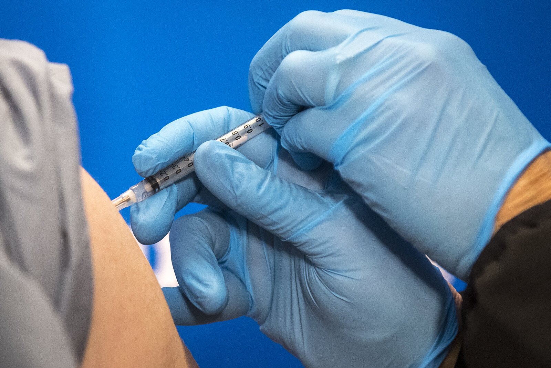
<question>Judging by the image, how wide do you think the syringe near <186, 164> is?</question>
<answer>~0.7 cm.</answer>
